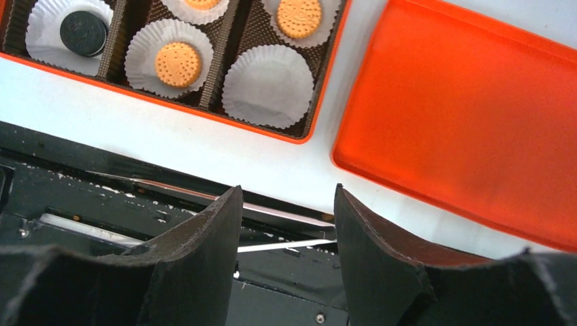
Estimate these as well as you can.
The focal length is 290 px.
Question: Consider the orange lid. Is the tray seen at 241,30 to its right or its left in the image?
Answer: left

Question: If the camera-carrying gripper advances 8.2 centimeters, do the fingertips travel past the point even with the orange lid?
Answer: No

Question: I need the image direction: is the orange lid up or down from the tray seen at 241,30 in this shot?
Answer: down

